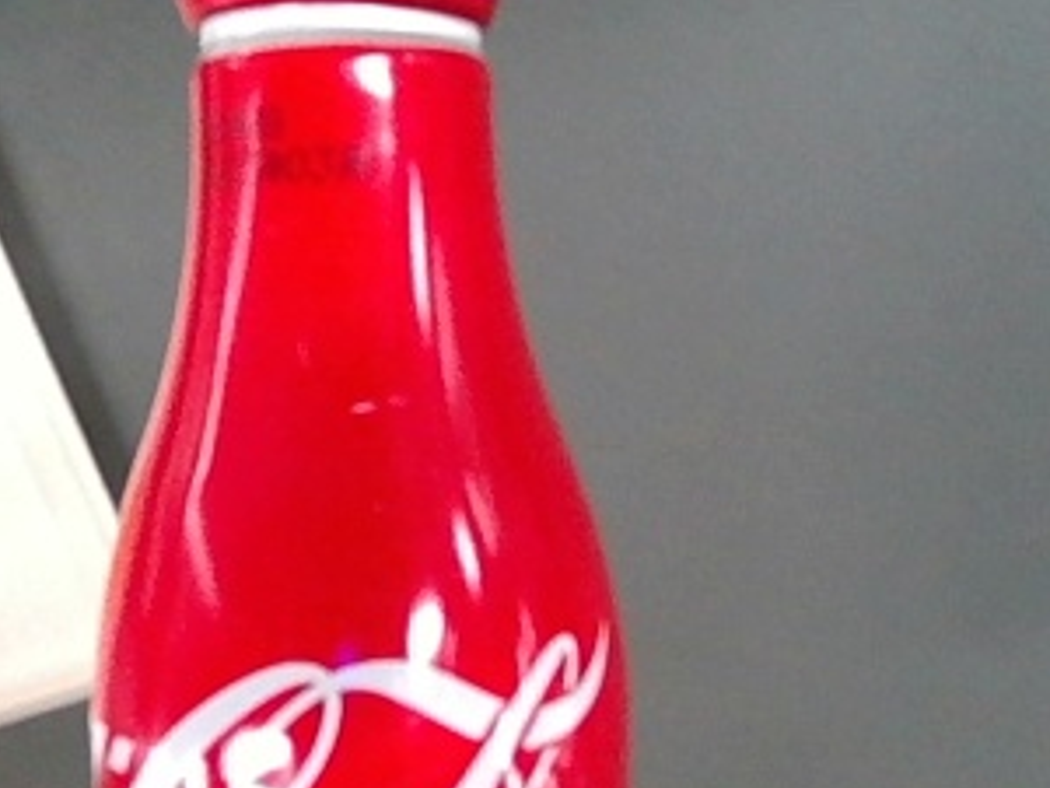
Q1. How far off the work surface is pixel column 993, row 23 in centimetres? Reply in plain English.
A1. Pixel column 993, row 23 is 0.0 centimetres above the work surface.

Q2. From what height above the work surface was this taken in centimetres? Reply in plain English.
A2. The camera is 40.4 centimetres above the work surface.

